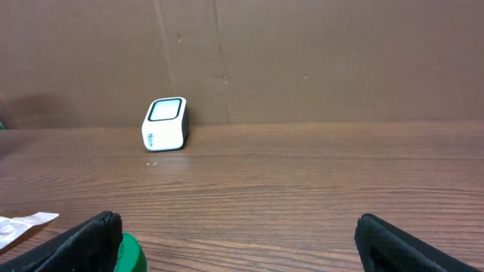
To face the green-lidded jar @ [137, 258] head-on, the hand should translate 9 cm to the left and 11 cm down.
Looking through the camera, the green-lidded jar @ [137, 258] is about 20 cm away.
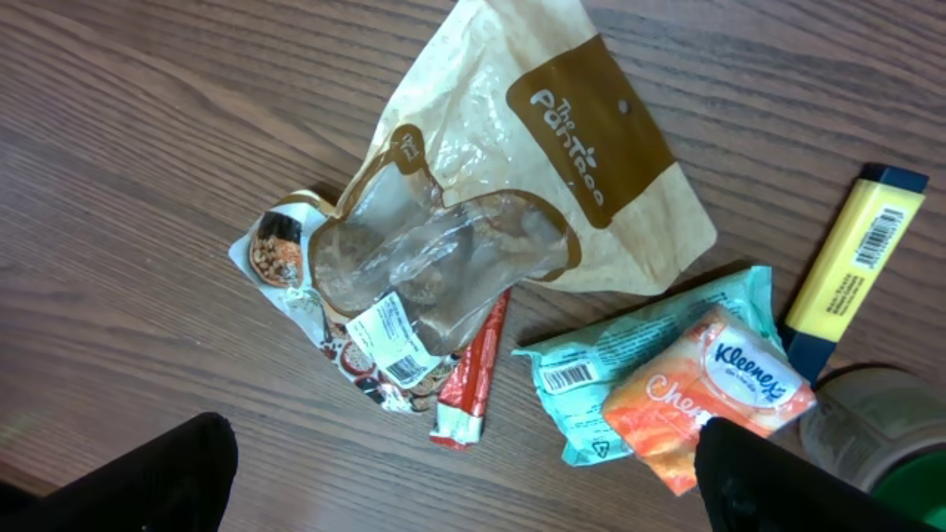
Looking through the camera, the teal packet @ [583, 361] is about 25 cm away.
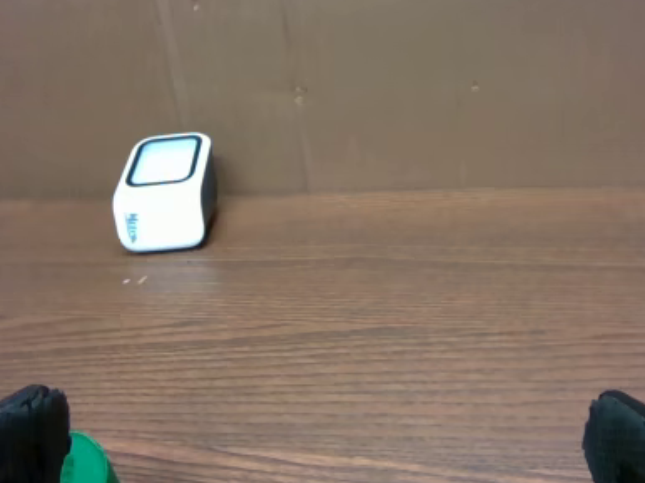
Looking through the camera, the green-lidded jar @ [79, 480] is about 21 cm away.
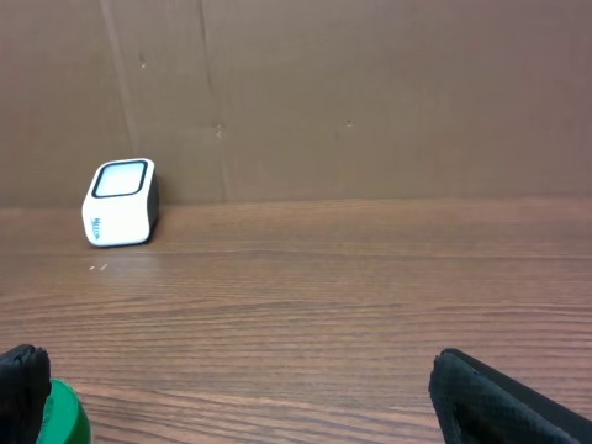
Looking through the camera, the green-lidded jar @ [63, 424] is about 20 cm away.
